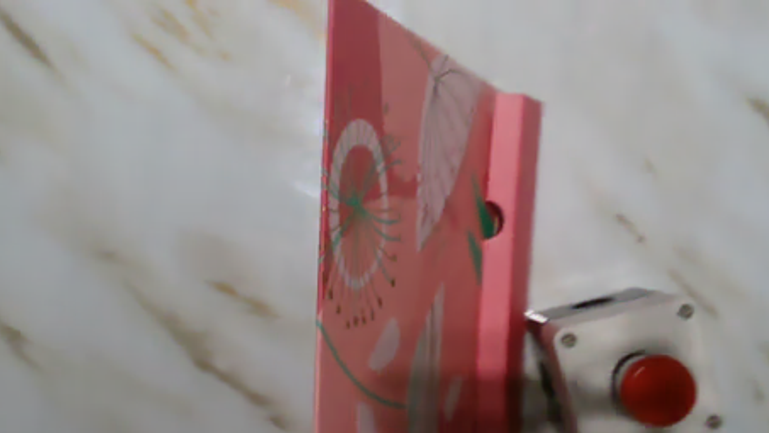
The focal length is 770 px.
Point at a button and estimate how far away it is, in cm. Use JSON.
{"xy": [656, 382], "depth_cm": 35.9}
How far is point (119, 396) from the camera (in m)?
0.481
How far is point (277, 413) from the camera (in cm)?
47.2
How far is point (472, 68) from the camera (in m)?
0.438
